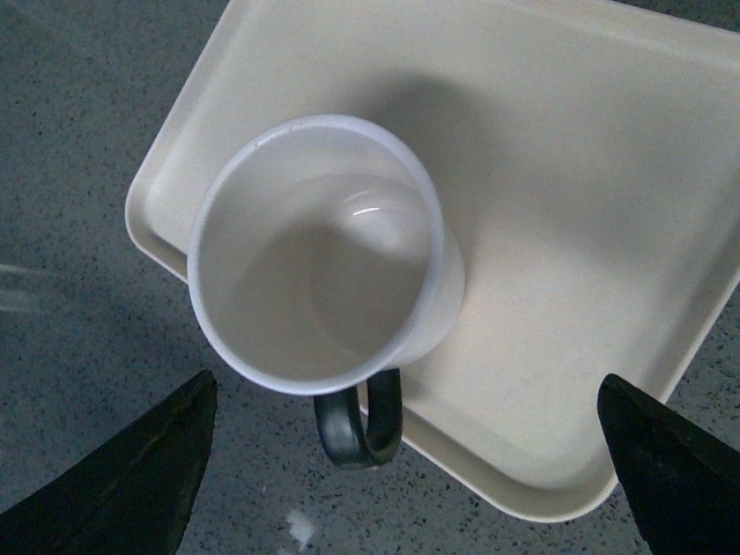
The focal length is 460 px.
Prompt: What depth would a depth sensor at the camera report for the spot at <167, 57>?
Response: 31.7 centimeters.

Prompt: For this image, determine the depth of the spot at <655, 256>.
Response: 19.7 centimeters.

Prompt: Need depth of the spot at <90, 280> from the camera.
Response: 30.5 centimeters.

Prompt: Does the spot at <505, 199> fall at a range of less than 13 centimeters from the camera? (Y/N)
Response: N.

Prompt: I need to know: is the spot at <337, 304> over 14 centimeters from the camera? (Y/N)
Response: Y.

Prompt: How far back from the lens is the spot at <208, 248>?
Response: 17.0 centimeters.

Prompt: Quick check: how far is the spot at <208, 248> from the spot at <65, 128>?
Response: 25.8 centimeters.

